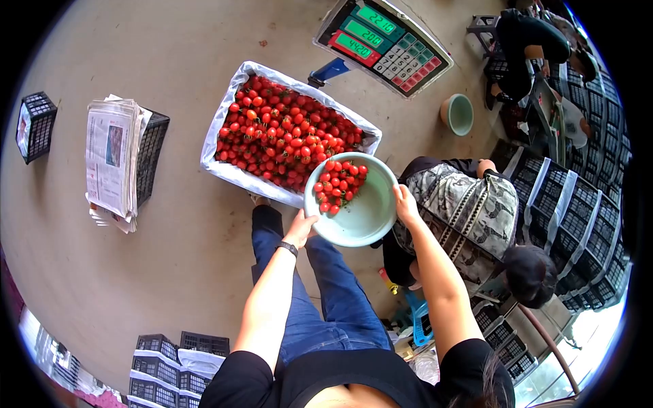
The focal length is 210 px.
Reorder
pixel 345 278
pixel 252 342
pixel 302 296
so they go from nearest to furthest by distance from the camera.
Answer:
1. pixel 252 342
2. pixel 302 296
3. pixel 345 278

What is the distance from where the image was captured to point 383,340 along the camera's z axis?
48.8cm

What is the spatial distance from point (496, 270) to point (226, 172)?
894 millimetres

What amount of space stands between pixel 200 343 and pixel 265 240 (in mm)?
1637

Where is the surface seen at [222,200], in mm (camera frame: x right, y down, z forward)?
(-499, -49, 1010)

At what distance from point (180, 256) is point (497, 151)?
8.451 feet

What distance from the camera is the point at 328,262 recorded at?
0.753 m

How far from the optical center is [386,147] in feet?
3.590

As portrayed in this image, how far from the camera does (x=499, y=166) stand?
1270 mm

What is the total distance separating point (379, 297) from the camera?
1.913 metres

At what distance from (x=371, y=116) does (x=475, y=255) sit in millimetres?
823

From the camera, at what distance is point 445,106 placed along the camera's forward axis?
968mm

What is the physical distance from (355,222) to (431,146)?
3.034 feet

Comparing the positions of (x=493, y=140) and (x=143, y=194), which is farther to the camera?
(x=493, y=140)

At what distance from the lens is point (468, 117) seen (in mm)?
1082

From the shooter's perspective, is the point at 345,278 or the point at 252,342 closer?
the point at 252,342

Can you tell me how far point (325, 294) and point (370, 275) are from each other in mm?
1149

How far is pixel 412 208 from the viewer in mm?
483

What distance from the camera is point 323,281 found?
0.701 m

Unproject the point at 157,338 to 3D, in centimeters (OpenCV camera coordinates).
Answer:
(-164.1, 130.5, 134.0)

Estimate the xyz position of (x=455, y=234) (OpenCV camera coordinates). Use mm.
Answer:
(423, 74, 544)

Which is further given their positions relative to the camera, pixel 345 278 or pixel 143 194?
pixel 143 194

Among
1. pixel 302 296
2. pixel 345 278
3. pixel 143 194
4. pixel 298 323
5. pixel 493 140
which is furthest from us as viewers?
pixel 493 140
